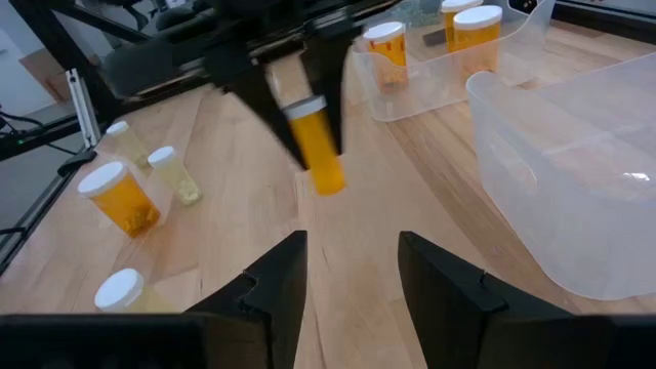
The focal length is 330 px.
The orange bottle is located 112 mm from the end effector's fingertips.
